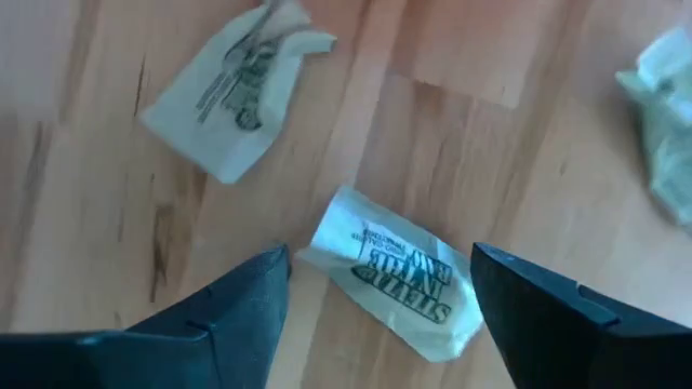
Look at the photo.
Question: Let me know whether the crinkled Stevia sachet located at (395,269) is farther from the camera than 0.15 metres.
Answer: No

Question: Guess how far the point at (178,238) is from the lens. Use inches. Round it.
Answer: 4

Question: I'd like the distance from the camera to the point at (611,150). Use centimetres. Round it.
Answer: 11

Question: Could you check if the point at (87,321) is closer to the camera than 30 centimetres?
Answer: Yes

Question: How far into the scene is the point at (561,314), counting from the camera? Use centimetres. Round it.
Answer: 7

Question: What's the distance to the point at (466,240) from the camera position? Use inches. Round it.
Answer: 4

